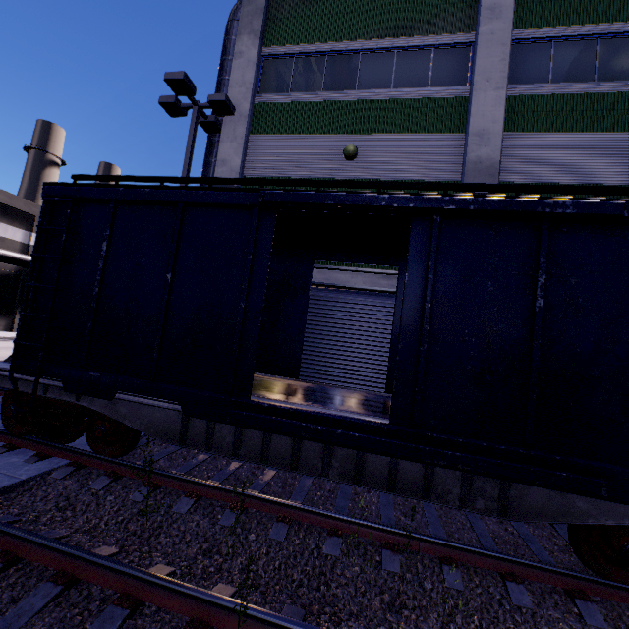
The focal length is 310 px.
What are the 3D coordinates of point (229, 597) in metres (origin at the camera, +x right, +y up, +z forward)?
(-0.86, -2.87, 3.20)

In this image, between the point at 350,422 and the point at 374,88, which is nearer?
the point at 350,422

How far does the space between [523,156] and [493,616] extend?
10.5 meters

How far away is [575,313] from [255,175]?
32.3ft

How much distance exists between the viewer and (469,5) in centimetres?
985

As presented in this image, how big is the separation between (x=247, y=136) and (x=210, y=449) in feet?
33.3

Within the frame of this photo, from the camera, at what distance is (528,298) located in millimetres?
4047

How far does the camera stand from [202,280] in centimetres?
500

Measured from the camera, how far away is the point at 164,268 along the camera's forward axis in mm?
5160

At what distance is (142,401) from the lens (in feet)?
16.5

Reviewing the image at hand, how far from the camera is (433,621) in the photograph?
11.1 ft

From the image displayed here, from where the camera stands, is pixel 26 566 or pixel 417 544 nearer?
pixel 26 566

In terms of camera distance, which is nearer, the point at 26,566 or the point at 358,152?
the point at 26,566

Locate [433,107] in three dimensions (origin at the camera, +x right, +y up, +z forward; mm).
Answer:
(3702, 6414, 9750)

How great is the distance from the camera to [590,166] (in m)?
8.72

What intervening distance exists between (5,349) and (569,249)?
2603 cm

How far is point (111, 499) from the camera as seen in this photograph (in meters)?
4.73

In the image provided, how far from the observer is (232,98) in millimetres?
10969

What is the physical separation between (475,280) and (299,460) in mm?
3517

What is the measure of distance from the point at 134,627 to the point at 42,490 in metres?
3.18

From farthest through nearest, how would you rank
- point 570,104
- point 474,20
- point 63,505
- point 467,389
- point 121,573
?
point 474,20
point 570,104
point 63,505
point 467,389
point 121,573

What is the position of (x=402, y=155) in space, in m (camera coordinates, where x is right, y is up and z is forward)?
(2.74, 4.94, 9.80)

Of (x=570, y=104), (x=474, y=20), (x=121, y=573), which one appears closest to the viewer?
(x=121, y=573)
